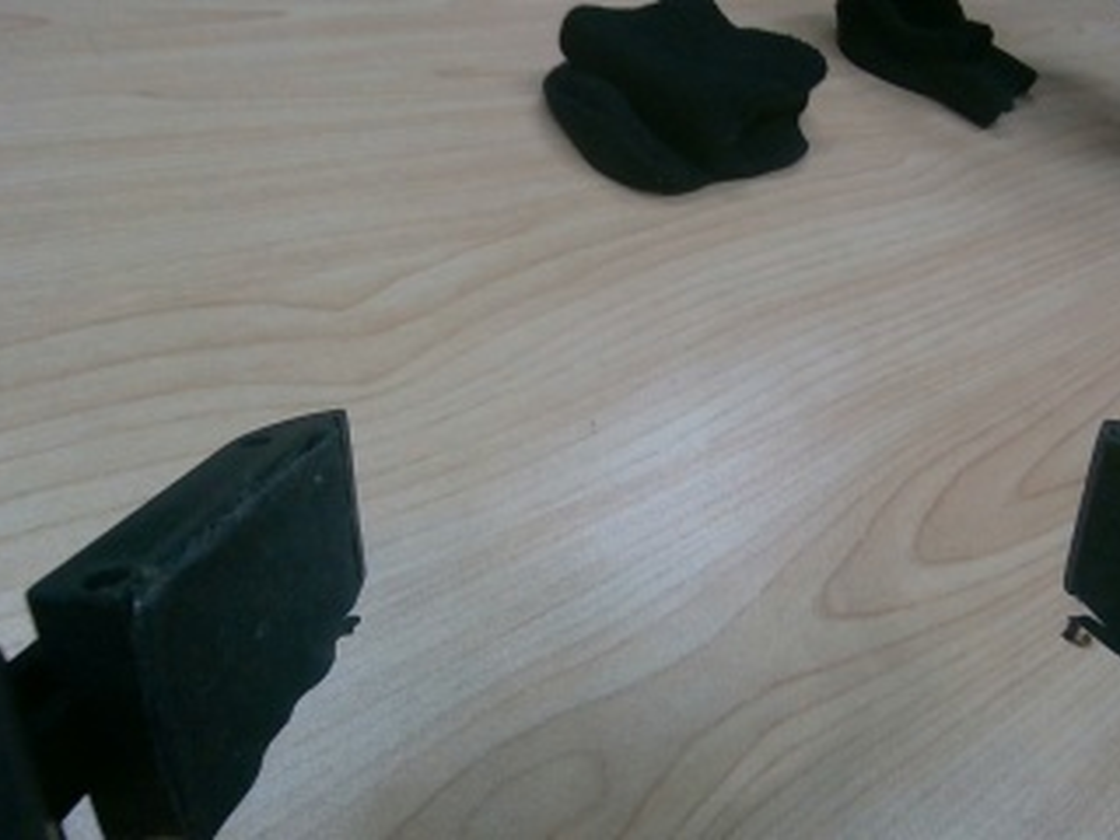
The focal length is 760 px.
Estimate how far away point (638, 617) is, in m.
0.139
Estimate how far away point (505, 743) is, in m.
0.120
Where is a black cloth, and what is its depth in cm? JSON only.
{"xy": [677, 92], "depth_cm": 23.8}
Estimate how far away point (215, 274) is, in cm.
17.7
